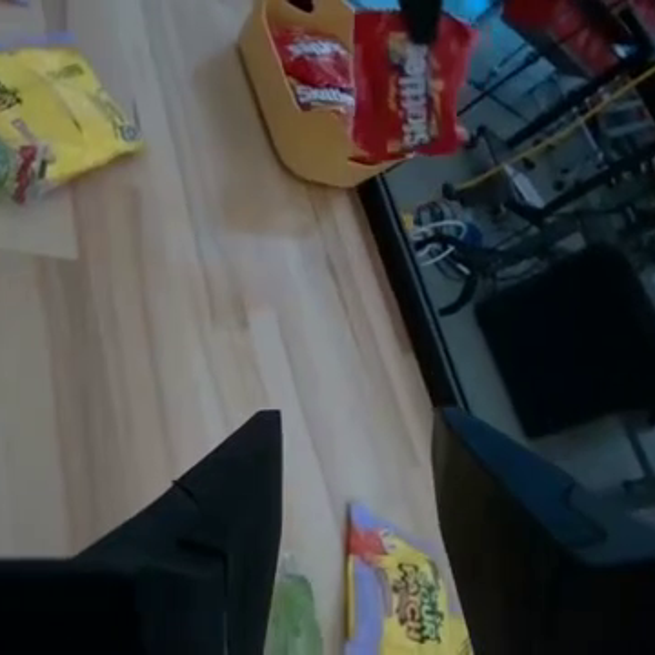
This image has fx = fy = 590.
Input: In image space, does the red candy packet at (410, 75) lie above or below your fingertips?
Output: above
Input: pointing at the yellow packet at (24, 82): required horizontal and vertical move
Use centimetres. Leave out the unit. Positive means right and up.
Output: (-13.9, 6.8)
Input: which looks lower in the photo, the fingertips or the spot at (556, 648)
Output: the spot at (556, 648)
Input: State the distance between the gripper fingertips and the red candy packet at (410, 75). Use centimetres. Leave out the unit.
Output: 27.1
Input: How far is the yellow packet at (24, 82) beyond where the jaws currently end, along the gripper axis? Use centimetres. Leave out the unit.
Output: 21.2
